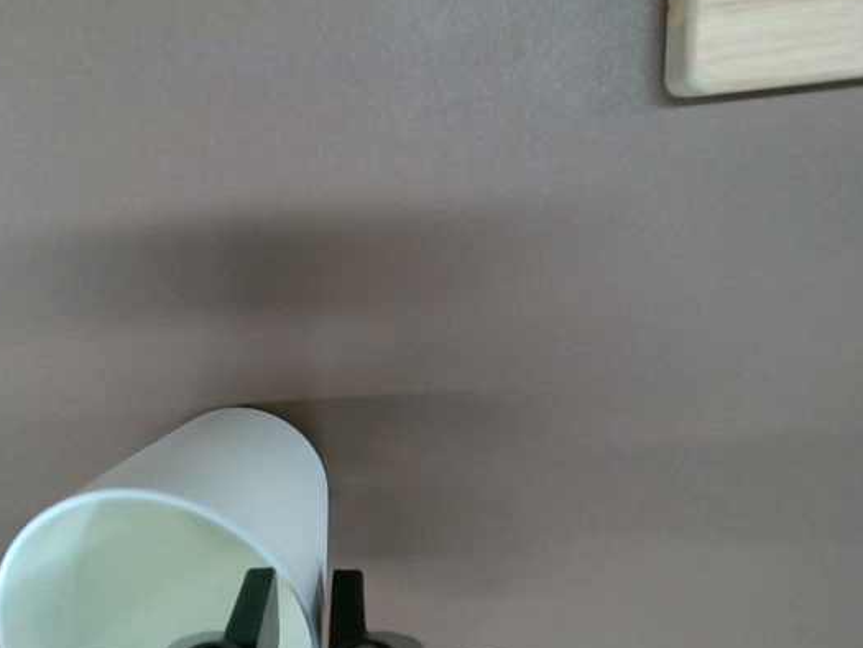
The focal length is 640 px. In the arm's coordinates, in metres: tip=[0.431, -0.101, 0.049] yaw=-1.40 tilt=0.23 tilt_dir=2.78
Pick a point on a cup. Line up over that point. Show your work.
Cup: pixel (132, 566)
Going straight down, the gripper lands at: (303, 602)
Gap right in the picture ≈ -0.055 m
Gap up in the picture ≈ -0.005 m (measured parallel to the ground, though from here the point appears above the landing spot)
Picture right, in the arm's axes = (cos(yaw), sin(yaw)) = (cos(-1.40), sin(-1.40)) = (0.170, -0.985)
Picture up, in the arm's axes = (-sin(yaw), cos(yaw)) = (0.985, 0.170)
Move = gap right × picture right + gap up × picture up = -0.055 × (0.170, -0.985) + (-0.005) × (0.985, 0.170) = (-0.014, 0.053) m
Target = tip + move = (0.431, -0.101) + (-0.014, 0.053) = (0.417, -0.048) m
Distance to move = √((-0.014)² + 0.053²) = 0.055 m
Already lined up (within 0.02 m)? 0.055 ≥ 0.02, so no
